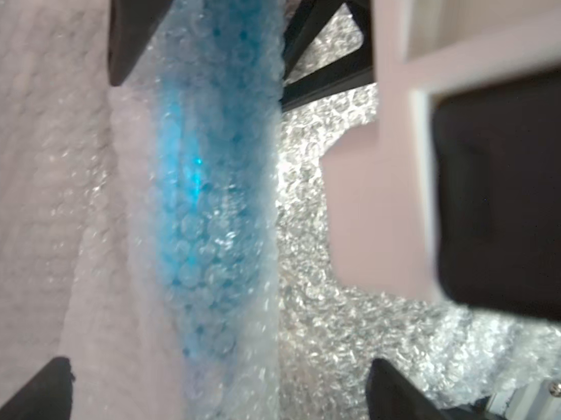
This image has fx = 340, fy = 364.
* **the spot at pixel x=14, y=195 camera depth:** 7 in
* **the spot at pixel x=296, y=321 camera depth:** 8 in
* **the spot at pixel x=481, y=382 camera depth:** 9 in
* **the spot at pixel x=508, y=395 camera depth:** 9 in
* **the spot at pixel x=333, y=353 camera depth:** 9 in
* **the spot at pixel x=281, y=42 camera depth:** 6 in
